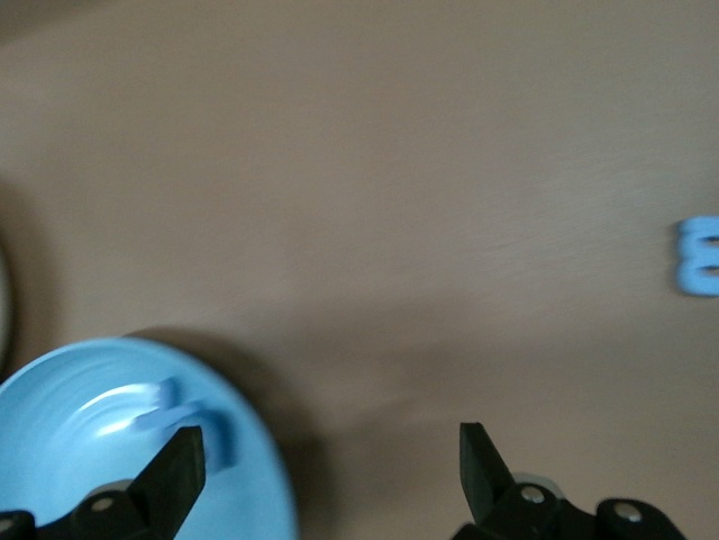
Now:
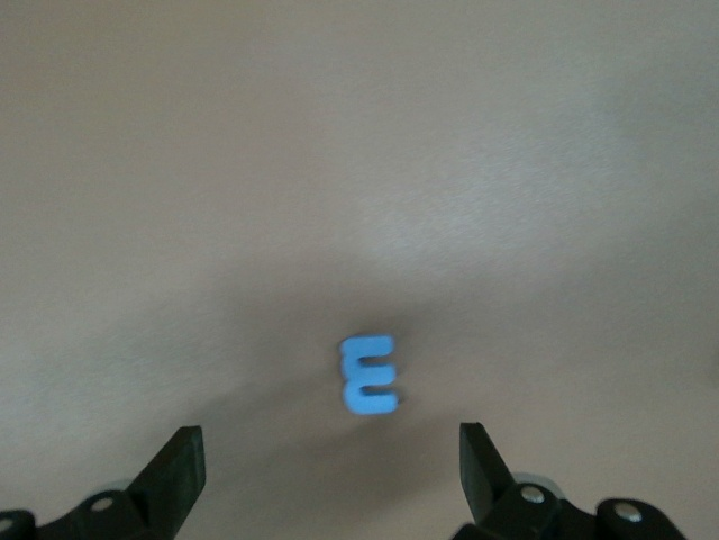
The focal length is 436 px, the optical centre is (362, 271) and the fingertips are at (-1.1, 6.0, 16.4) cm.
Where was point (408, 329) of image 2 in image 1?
out of view
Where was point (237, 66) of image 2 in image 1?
out of view
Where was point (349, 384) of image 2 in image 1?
[686, 263]
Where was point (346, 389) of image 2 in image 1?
[681, 268]
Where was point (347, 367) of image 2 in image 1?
[686, 245]
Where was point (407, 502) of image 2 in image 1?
out of view
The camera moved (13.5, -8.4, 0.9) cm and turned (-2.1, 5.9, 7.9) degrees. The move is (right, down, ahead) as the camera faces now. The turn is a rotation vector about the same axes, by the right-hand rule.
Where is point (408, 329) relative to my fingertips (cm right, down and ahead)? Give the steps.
Match in image 1: out of view, so can't triangulate
Estimated depth ≈ 21.3 cm
Right of the camera = (x - centre x) · depth / focal length = (408 - 362) · 21.3 / 436 = 2.2 cm
Down from the camera = (y - centre y) · depth / focal length = (329 - 271) · 21.3 / 436 = 2.8 cm
Offset = (right, down, depth) - fingertips = (2.2, 2.8, 21.3) - (-1.1, 6.0, 16.4) = (3.3, -3.2, 4.9) cm
If I closed now, would that point be between the fingertips? no
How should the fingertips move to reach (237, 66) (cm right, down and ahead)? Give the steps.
Match in image 1: out of view, so can't triangulate
Estimated depth ≈ 21.5 cm
Right of the camera = (x - centre x) · depth / focal length = (237 - 362) · 21.5 / 436 = -6.2 cm
Down from the camera = (y - centre y) · depth / focal length = (66 - 271) · 21.5 / 436 = -10.1 cm
Offset = (right, down, depth) - fingertips = (-6.2, -10.1, 21.5) - (-1.1, 6.0, 16.4) = (-5.1, -16.1, 5.1) cm
If I closed now, would that point be between the fingertips? no
